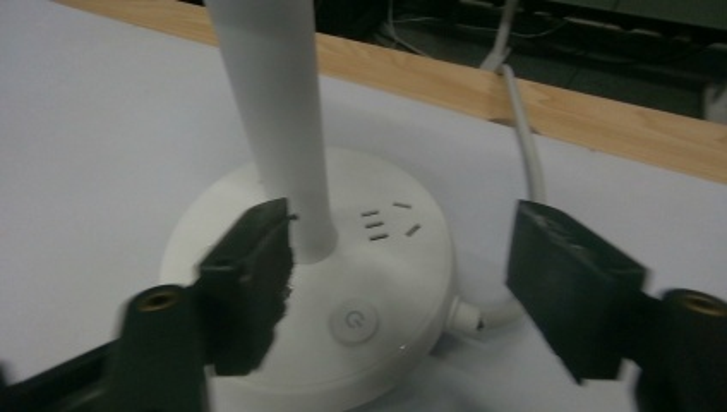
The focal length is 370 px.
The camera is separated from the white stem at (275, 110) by 9.4 cm.
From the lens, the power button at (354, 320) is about 12.7 cm away.
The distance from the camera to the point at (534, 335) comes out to 15.4 cm.
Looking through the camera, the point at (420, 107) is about 25.7 cm away.
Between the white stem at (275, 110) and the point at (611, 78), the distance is 163.1 cm.
